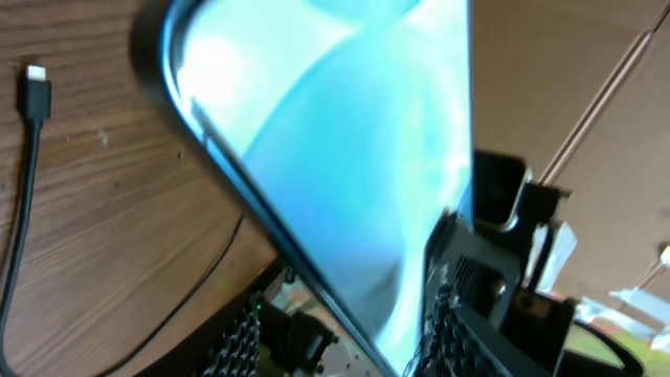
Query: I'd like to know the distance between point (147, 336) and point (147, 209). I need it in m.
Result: 0.169 meters
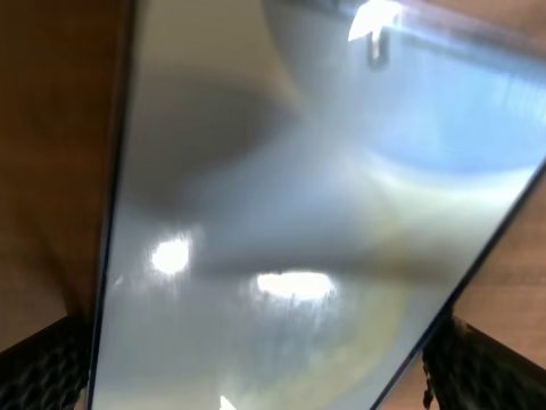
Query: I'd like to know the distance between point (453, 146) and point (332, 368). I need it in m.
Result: 0.063 meters
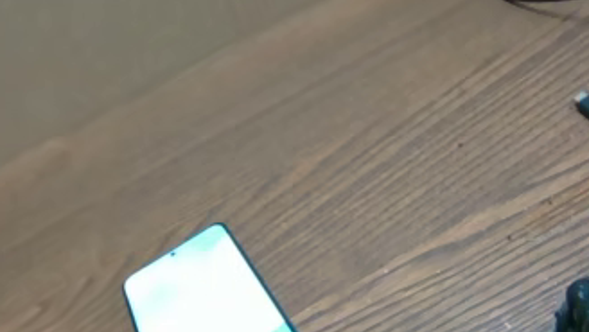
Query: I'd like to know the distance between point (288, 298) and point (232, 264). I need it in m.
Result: 0.040 meters
